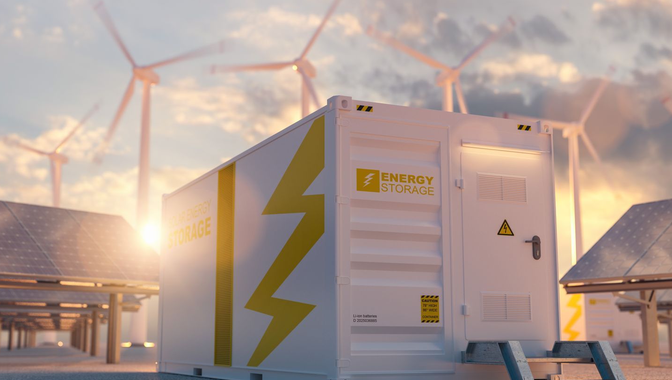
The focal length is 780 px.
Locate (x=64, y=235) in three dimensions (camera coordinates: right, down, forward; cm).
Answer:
(-727, 121, 2082)

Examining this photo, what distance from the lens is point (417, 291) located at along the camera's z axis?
966 centimetres

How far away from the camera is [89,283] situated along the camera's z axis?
1960 cm

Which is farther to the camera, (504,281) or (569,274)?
(569,274)

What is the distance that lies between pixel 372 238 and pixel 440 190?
1.20 meters

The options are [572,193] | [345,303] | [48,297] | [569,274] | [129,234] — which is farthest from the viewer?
[572,193]

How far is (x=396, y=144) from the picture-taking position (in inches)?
392

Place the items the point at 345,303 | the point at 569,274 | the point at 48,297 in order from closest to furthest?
the point at 345,303 → the point at 569,274 → the point at 48,297

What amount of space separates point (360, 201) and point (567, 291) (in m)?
9.37

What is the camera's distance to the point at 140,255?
21561 mm

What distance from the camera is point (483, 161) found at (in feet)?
34.5

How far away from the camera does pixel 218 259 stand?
12.9m

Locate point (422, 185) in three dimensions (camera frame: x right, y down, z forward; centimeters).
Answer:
(111, -6, 997)

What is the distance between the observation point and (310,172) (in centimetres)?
993

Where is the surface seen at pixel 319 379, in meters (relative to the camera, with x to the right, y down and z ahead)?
(-0.20, 2.26, 9.31)

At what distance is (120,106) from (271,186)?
31675mm

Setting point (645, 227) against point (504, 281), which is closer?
point (504, 281)

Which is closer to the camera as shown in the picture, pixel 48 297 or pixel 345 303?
pixel 345 303

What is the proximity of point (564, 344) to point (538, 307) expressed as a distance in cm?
59

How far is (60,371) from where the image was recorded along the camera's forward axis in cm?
1635

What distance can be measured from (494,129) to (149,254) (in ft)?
45.0

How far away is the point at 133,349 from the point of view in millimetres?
42868

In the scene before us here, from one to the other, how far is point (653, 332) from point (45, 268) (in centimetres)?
1403
